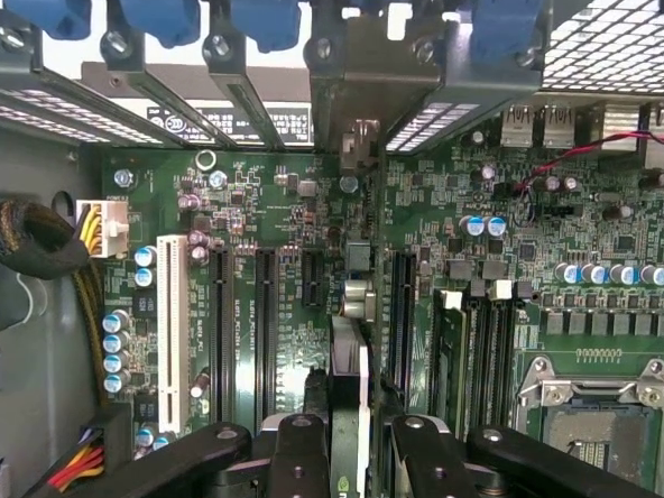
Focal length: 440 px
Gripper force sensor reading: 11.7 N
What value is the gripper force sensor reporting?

The gripper force sensor is reporting 11.7 N.

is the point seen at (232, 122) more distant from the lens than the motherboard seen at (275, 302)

Nope.

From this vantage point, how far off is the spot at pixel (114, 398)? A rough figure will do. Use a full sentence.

Looking through the camera, the spot at pixel (114, 398) is about 200 mm away.

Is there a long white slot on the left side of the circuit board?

Yes, there is a long white slot on the left side of the board.

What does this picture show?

It shows the inside of an open computer case, with a circuit board full of slots and components and a black gripper reaching in from the bottom edge.

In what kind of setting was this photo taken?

It was taken inside an open metal computer case.

